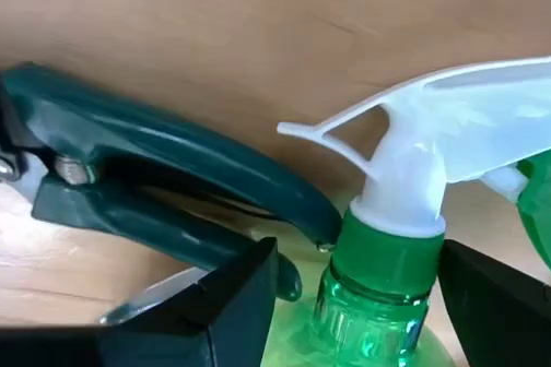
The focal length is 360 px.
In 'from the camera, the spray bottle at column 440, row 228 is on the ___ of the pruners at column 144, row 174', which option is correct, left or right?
right
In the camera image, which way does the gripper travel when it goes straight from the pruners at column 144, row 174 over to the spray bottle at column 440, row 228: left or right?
right
